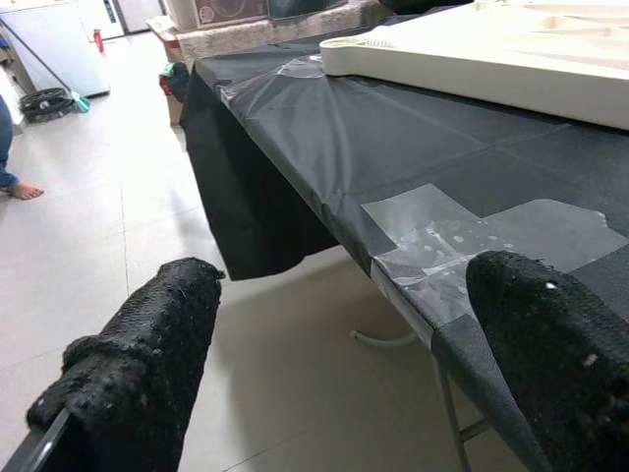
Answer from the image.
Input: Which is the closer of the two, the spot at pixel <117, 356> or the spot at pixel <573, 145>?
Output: The spot at pixel <117, 356>.
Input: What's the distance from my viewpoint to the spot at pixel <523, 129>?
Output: 32.4 centimetres.
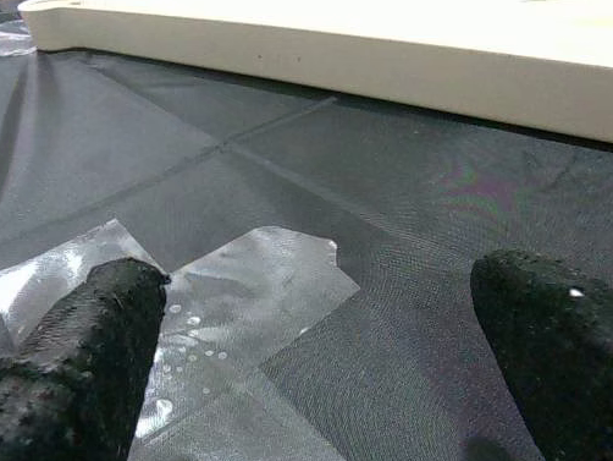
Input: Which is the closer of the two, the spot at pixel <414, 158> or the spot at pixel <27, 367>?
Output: The spot at pixel <27, 367>.
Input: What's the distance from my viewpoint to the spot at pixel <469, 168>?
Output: 22.4 centimetres.
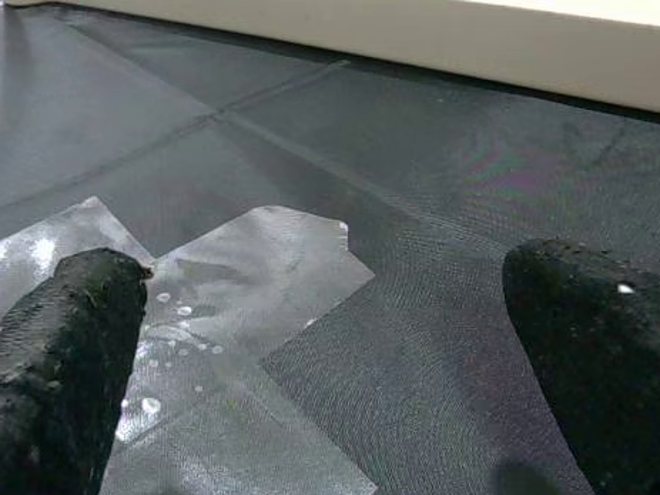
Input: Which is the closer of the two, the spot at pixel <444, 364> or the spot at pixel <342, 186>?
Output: The spot at pixel <444, 364>.
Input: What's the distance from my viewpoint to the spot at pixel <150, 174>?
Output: 22.4 centimetres.
